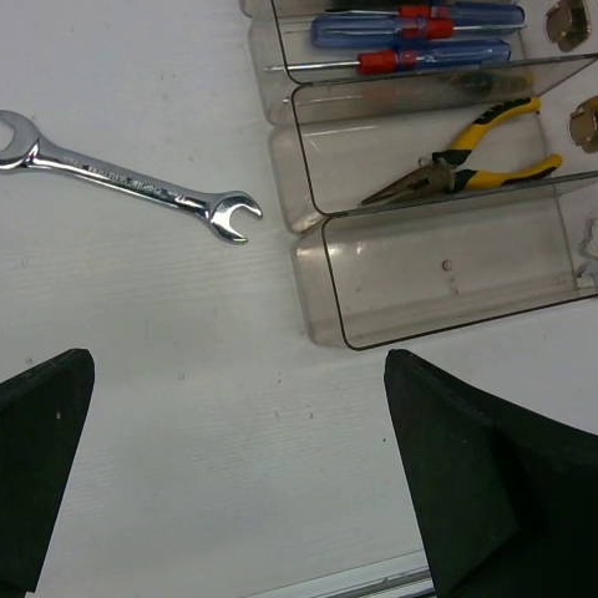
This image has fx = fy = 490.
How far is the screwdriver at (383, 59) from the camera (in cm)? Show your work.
True size ≈ 16.8 cm
Opposite edges: (287, 69), (510, 48)
Size in pixels = √((510 − 287)² + (69 − 48)²) = 224 px
Distance = focal length × true size ÷ size in pixels = 490 × 16.8 ÷ 224 = 36.8 cm
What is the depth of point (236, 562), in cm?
30.8
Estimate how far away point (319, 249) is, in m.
0.334
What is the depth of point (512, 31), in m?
0.368
